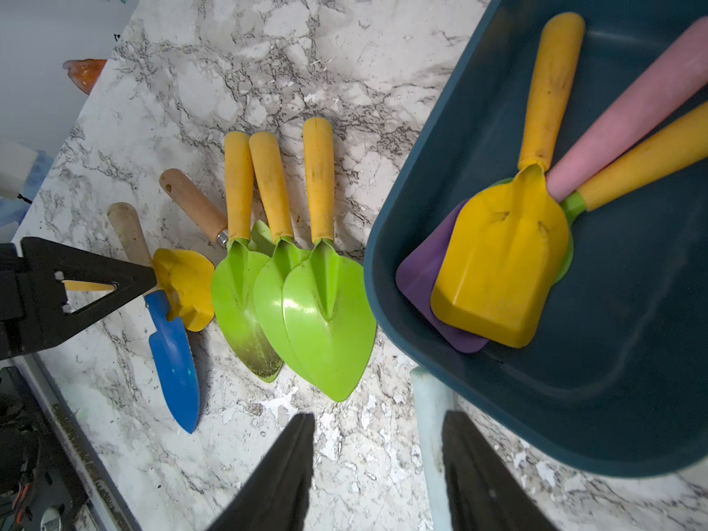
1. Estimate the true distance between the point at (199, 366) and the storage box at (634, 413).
31.5cm.
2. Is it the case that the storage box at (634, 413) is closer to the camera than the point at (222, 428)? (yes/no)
Yes.
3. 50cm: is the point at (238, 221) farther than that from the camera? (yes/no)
No.
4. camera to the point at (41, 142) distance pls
47.1cm.
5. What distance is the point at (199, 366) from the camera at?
28.4cm.
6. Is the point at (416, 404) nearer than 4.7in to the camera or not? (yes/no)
No.
